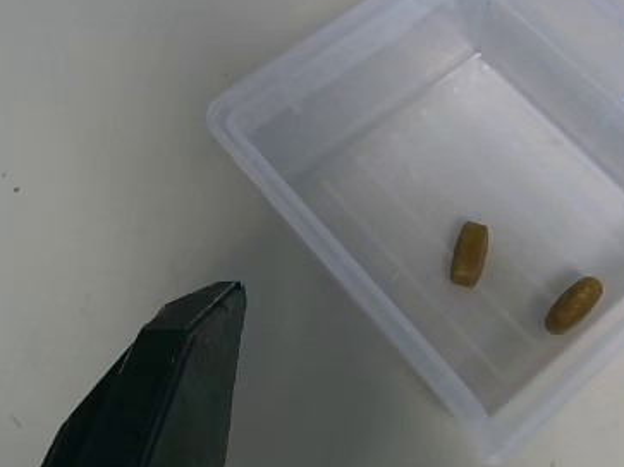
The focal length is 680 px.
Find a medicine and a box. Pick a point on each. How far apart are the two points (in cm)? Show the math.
Medicine: pixel (471, 251), depth ≈ 18.8 cm
Box: pixel (485, 179), depth ≈ 20.7 cm
Difference across the image ≈ 2.3 cm
Depth difference = 20.7 - 18.8 = 1.9 cm
Total distance = √(difference across the image² + depth difference²) = √(2.3² + 1.9²) = 3.0 cm
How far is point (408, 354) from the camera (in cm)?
17.7
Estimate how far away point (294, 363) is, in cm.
18.5
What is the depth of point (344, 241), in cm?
19.8
